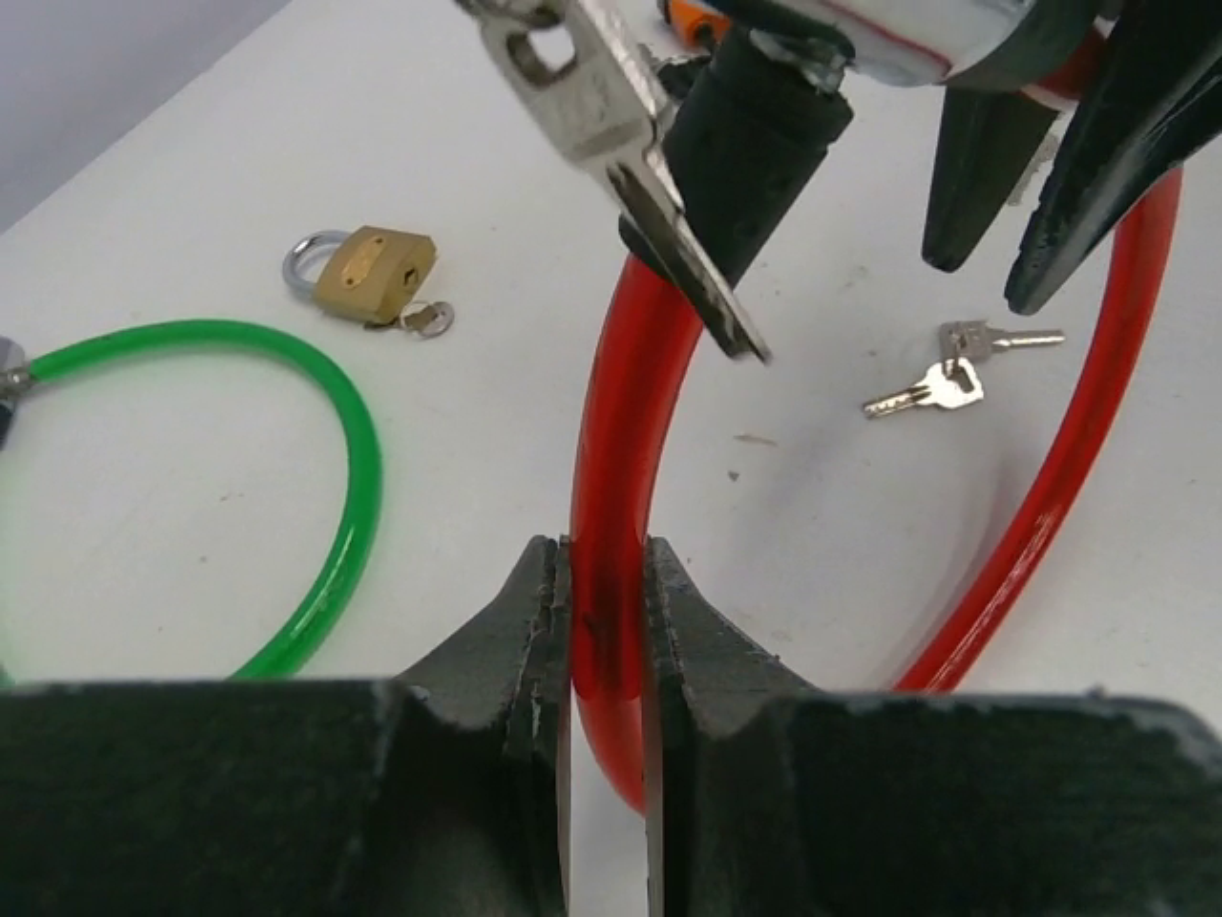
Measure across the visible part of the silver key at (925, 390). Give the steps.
Actual size ≈ 4.2 cm
Opposite edges: (863, 406), (978, 378)
Size in pixels = √((978 - 863)² + (406 - 378)²) = 118 px
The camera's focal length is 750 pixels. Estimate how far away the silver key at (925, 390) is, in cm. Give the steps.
Depth = focal length × actual size / size in pixels = 750 × 4.2 / 118 = 26.7 cm
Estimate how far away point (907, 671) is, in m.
0.221
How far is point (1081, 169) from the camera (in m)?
0.111
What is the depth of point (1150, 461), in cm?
24.0
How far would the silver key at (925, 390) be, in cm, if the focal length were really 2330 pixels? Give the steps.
Depth = focal length × actual size / size in pixels = 2330 × 4.2 / 118 = 82.9 cm
